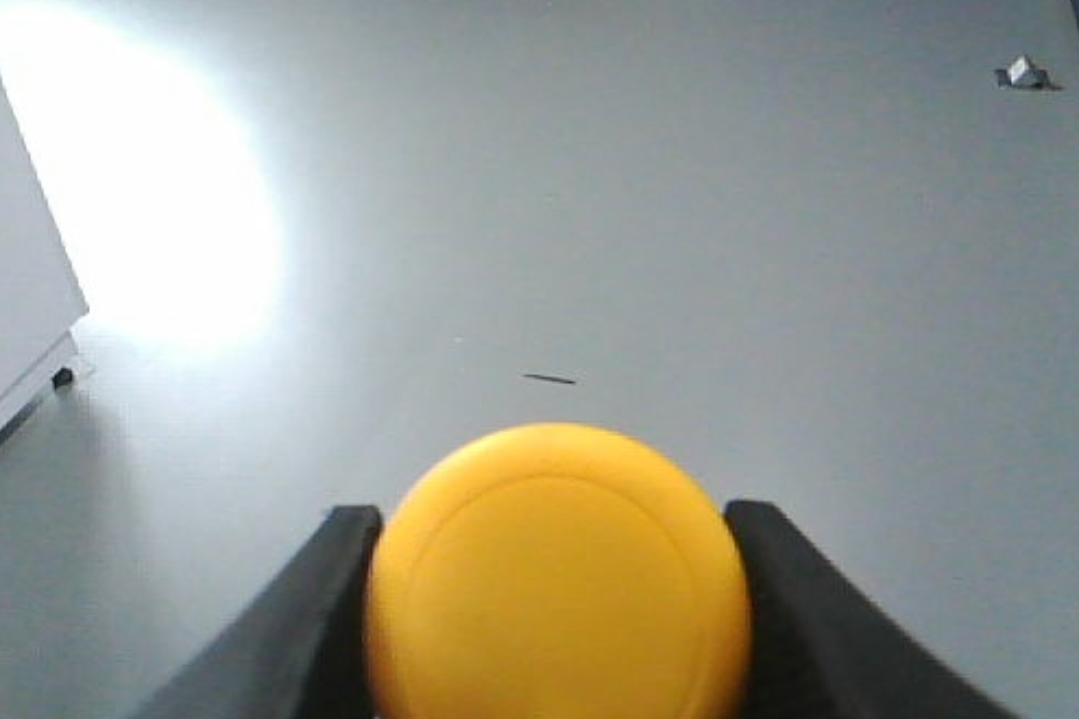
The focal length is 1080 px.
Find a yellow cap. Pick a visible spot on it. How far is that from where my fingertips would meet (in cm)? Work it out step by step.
Where the fingertips would meet: pixel (550, 583), depth ≈ 12.0 cm
Yellow cap: pixel (559, 639), depth ≈ 9.9 cm
Forward = object depth - fingertip depth = 9.9 - 12.0 = -2.1 cm
Right of the fingertips ≈ 0.1 cm
Down from the fingertips ≈ 0.0 cm
Distance = √(forward² + right² + down²) = √((-2.1)² + 0.1² + 0.0²) = 2.1 cm
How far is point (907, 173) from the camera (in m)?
2.25
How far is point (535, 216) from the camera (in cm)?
219.8
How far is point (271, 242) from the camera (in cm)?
219.2
